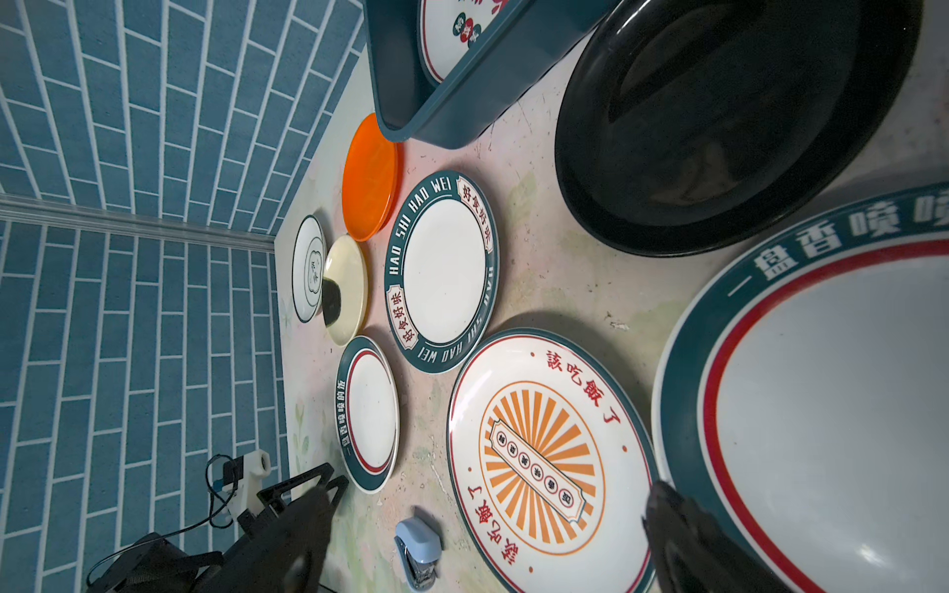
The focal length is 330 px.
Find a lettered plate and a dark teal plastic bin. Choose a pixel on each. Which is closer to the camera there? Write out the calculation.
Lettered plate: pixel (440, 262), depth ~ 34.0 cm
Dark teal plastic bin: pixel (443, 114), depth ~ 24.9 cm
Comparison: 24.9 < 34.0
Answer: dark teal plastic bin
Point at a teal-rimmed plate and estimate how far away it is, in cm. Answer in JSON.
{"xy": [367, 400], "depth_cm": 45.5}
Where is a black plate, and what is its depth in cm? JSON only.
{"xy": [723, 105], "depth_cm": 16.7}
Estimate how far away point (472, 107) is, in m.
0.25
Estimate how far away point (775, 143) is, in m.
0.15
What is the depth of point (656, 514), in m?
0.09
